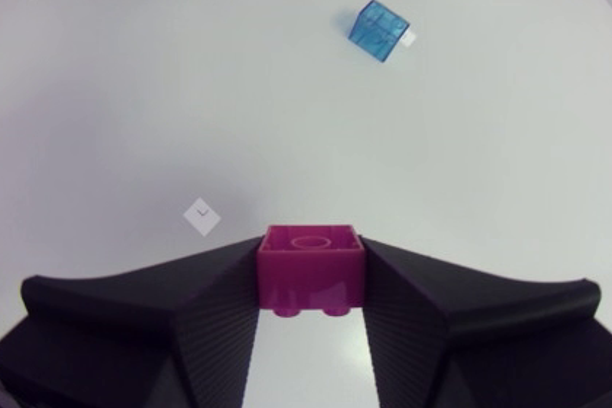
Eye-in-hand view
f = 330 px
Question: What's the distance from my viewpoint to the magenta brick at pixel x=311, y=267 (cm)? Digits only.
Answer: 8.9

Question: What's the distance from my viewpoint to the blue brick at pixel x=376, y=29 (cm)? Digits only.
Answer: 20.5

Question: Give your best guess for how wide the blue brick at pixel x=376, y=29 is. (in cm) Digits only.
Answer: 3.2

